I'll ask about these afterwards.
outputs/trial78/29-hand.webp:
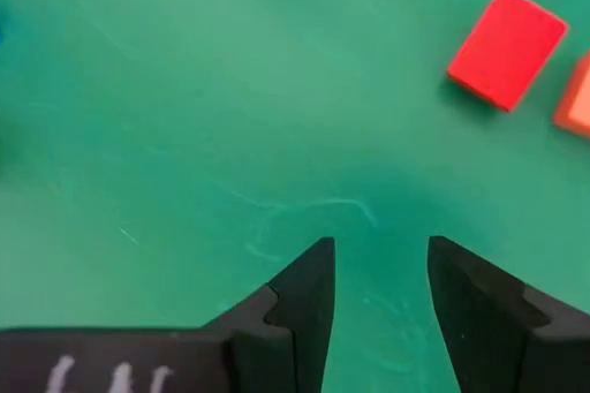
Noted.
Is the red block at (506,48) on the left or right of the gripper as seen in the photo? Right, I think.
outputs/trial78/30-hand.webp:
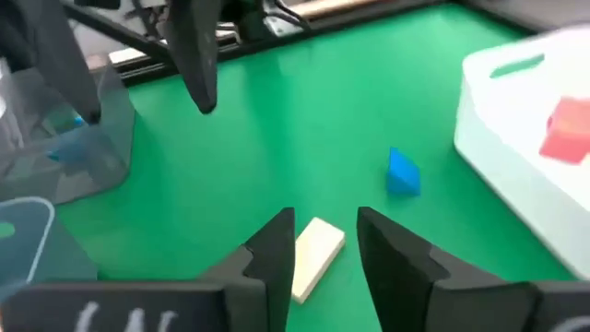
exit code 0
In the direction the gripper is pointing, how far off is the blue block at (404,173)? About 0.149m.
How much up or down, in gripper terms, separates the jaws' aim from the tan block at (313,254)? Offset is 0.088m down.
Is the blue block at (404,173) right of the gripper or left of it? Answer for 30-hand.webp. Right!
